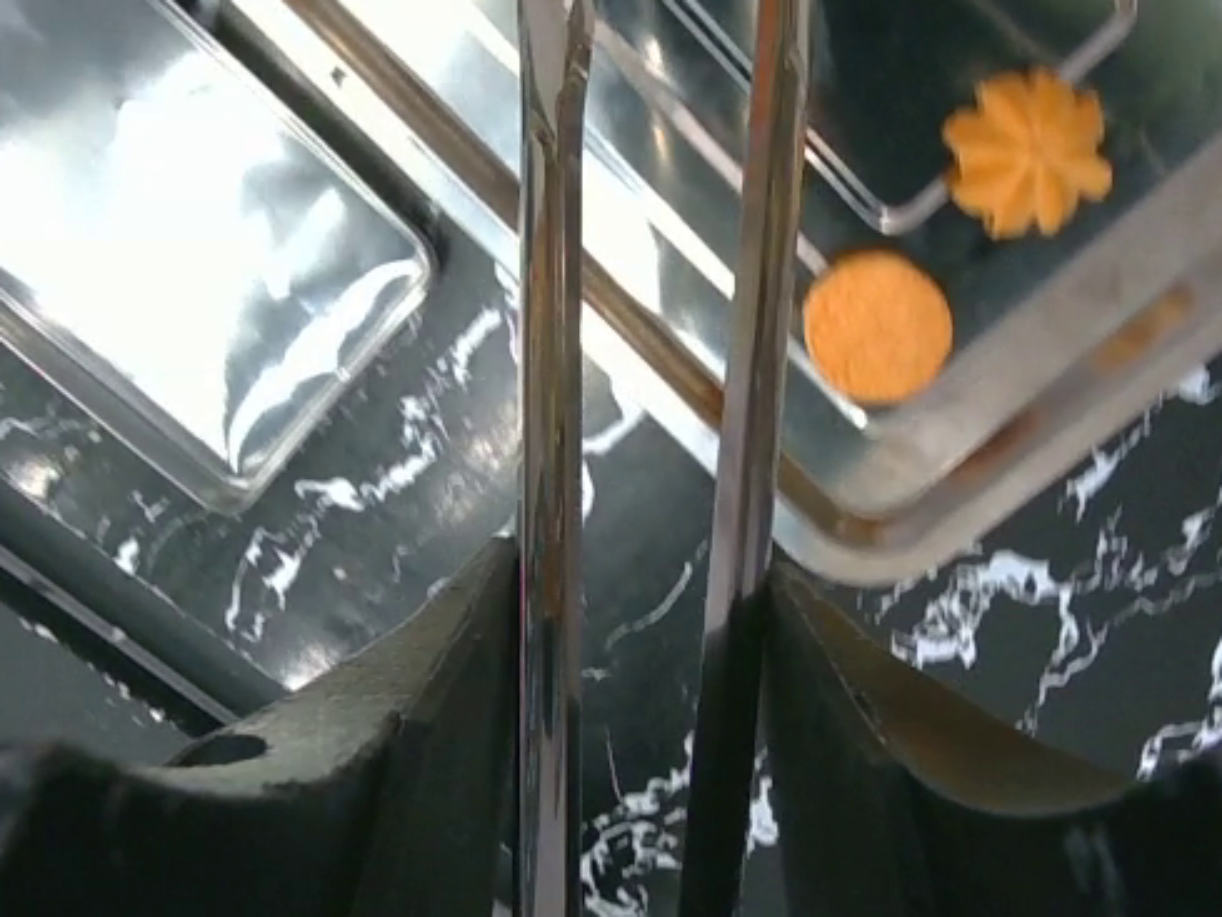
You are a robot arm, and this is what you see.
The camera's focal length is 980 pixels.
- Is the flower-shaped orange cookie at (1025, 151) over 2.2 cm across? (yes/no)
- yes
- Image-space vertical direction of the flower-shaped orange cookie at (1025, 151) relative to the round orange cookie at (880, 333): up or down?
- up
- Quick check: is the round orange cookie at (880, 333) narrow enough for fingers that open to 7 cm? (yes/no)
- yes
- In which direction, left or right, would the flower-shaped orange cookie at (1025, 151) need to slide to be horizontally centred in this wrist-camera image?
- left
